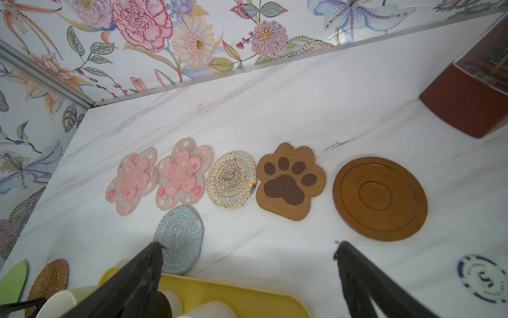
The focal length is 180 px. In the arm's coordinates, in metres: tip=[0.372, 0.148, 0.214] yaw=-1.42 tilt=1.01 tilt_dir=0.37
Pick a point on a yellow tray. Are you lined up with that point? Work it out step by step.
Yellow tray: pixel (233, 289)
Spot straight below the gripper: (290, 254)
Offset right in the image ≈ -0.087 m
Offset up in the image ≈ -0.041 m
Image right, in the arm's axes = (cos(yaw), sin(yaw)) = (cos(-1.42), sin(-1.42)) = (0.150, -0.989)
Image up, in the arm's axes = (-sin(yaw), cos(yaw)) = (0.989, 0.150)
Move = offset right × image right + offset up × image up = -0.087 × (0.150, -0.989) + (-0.041) × (0.989, 0.150) = (-0.054, 0.080) m
Target = tip + move = (0.372, 0.148) + (-0.054, 0.080) = (0.318, 0.228) m
Distance to move = √((-0.054)² + 0.080²) = 0.097 m
Lined up (within 0.02 m)? 0.097 ≥ 0.02, so no
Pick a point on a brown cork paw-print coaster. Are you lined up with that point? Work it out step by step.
Brown cork paw-print coaster: pixel (290, 182)
Spot straight below the gripper: (290, 254)
Offset right in the image ≈ 0.012 m
Offset up in the image ≈ 0.099 m
Image right, in the arm's axes = (cos(yaw), sin(yaw)) = (cos(-1.42), sin(-1.42)) = (0.150, -0.989)
Image up, in the arm's axes = (-sin(yaw), cos(yaw)) = (0.989, 0.150)
Move = offset right × image right + offset up × image up = 0.012 × (0.150, -0.989) + 0.099 × (0.989, 0.150) = (0.100, 0.003) m
Target = tip + move = (0.372, 0.148) + (0.100, 0.003) = (0.472, 0.151) m
Distance to move = √(0.100² + 0.003²) = 0.100 m
Lined up (within 0.02 m)? 0.100 ≥ 0.02, so no
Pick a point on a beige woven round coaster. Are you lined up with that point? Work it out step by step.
Beige woven round coaster: pixel (232, 179)
Spot straight below the gripper: (290, 254)
Offset right in the image ≈ -0.095 m
Offset up in the image ≈ 0.117 m
Image right, in the arm's axes = (cos(yaw), sin(yaw)) = (cos(-1.42), sin(-1.42)) = (0.150, -0.989)
Image up, in the arm's axes = (-sin(yaw), cos(yaw)) = (0.989, 0.150)
Move = offset right × image right + offset up × image up = -0.095 × (0.150, -0.989) + 0.117 × (0.989, 0.150) = (0.101, 0.112) m
Target = tip + move = (0.372, 0.148) + (0.101, 0.112) = (0.473, 0.260) m
Distance to move = √(0.101² + 0.112²) = 0.151 m
Lined up (within 0.02 m)? 0.151 ≥ 0.02, so no
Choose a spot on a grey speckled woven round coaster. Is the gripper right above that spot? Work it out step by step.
Grey speckled woven round coaster: pixel (178, 236)
Spot straight below the gripper: (290, 254)
Offset right in the image ≈ -0.196 m
Offset up in the image ≈ 0.028 m
Image right, in the arm's axes = (cos(yaw), sin(yaw)) = (cos(-1.42), sin(-1.42)) = (0.150, -0.989)
Image up, in the arm's axes = (-sin(yaw), cos(yaw)) = (0.989, 0.150)
Move = offset right × image right + offset up × image up = -0.196 × (0.150, -0.989) + 0.028 × (0.989, 0.150) = (-0.002, 0.198) m
Target = tip + move = (0.372, 0.148) + (-0.002, 0.198) = (0.370, 0.346) m
Distance to move = √((-0.002)² + 0.198²) = 0.198 m
Lined up (within 0.02 m)? 0.198 ≥ 0.02, so no
